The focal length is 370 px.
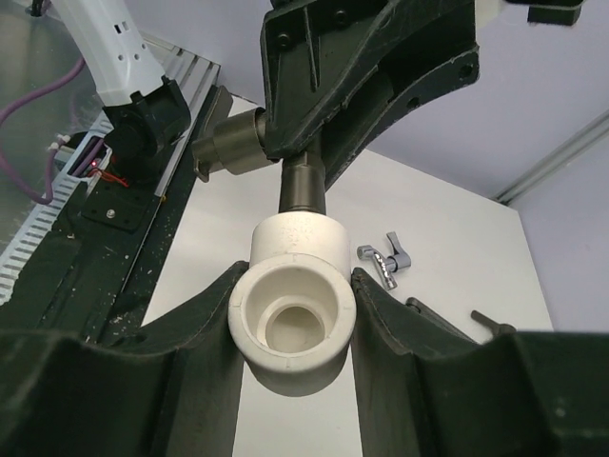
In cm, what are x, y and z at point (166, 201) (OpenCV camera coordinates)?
(-19.8, -3.8, 53.0)

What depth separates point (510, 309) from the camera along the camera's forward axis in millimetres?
676

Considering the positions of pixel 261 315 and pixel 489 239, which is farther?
pixel 489 239

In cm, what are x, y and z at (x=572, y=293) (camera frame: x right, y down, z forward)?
(49.8, 12.3, 68.9)

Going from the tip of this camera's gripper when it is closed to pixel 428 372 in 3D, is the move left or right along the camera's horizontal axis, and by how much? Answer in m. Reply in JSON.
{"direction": "right", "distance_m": 0.021}

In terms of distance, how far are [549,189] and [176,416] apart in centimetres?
93.1

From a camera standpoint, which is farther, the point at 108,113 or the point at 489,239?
the point at 489,239

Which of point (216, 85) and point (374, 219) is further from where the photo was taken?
point (216, 85)

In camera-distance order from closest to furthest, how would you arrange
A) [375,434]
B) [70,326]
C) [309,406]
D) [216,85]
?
[375,434]
[70,326]
[309,406]
[216,85]

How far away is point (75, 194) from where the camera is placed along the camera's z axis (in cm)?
47.1

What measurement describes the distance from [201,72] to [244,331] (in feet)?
2.280

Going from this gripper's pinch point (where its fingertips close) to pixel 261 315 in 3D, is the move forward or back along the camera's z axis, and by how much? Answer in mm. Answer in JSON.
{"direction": "back", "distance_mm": 37}

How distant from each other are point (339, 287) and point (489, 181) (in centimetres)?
89.6

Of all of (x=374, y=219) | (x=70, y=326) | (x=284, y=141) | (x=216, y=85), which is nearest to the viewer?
(x=284, y=141)

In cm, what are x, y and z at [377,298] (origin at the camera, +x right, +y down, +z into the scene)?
(2.0, 2.0, 10.6)

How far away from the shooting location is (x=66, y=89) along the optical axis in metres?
0.555

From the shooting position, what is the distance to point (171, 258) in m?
0.482

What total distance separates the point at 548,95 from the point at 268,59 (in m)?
0.726

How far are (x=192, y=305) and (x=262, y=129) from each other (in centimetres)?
10.4

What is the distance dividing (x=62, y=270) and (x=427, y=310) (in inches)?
19.41

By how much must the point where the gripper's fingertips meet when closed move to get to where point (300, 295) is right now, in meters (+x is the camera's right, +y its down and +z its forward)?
(0.001, 0.003, -0.036)

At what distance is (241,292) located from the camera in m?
0.105

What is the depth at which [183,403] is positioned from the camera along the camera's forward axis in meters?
0.069

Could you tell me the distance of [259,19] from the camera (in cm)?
65.0

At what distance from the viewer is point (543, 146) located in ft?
2.583

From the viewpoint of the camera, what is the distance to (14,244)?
1.367 feet

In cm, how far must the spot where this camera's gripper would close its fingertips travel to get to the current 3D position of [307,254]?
4.2
